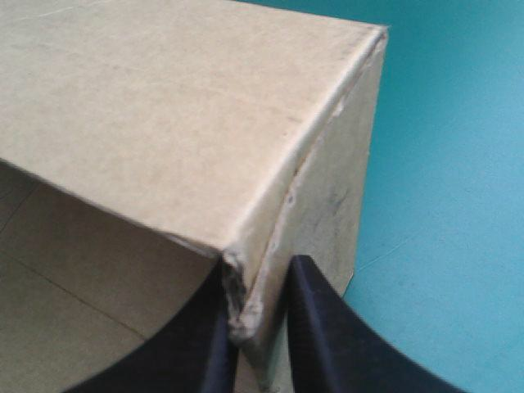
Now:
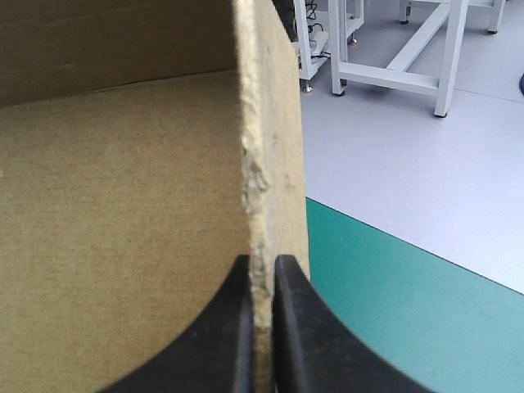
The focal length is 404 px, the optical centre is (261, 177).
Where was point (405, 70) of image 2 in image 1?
out of view
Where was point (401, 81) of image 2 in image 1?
out of view
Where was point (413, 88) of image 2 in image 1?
out of view
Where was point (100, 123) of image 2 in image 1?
out of view
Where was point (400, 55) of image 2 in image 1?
out of view
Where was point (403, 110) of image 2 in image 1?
out of view
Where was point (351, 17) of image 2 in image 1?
out of view
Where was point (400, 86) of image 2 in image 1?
out of view
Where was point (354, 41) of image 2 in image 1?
out of view
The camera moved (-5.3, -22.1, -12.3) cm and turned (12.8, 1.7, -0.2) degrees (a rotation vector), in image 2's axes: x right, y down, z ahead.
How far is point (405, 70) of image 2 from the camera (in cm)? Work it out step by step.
Same point in image 1: out of view, so can't triangulate
Depth by eye ≈ 240.3 cm
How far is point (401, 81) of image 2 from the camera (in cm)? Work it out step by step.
Same point in image 1: out of view, so can't triangulate
Depth by eye ≈ 226.5 cm
